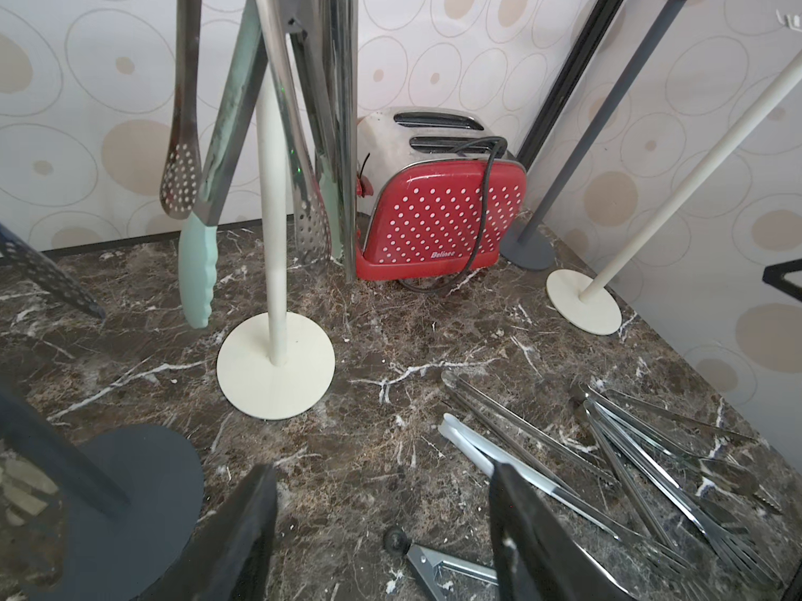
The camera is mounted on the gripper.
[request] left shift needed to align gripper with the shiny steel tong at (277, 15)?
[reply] yep
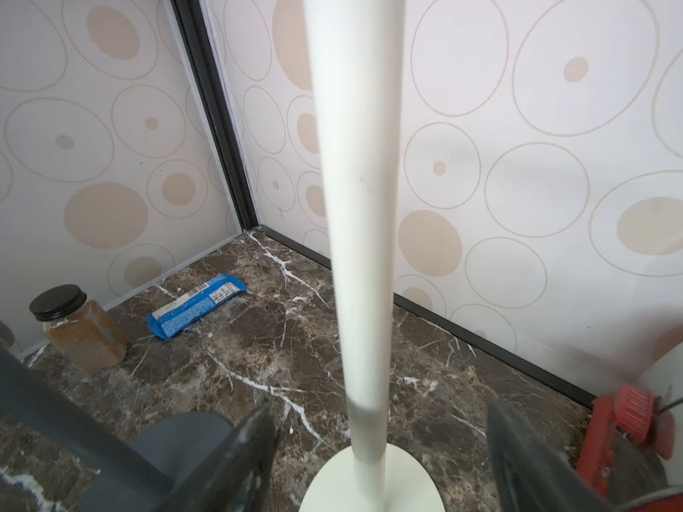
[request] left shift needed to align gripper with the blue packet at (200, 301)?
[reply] yep
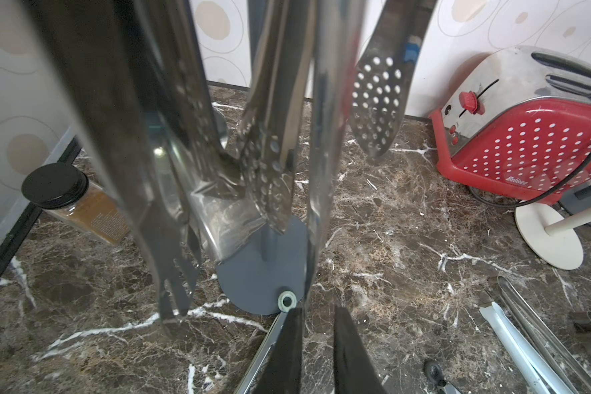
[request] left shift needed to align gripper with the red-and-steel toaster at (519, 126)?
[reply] nope
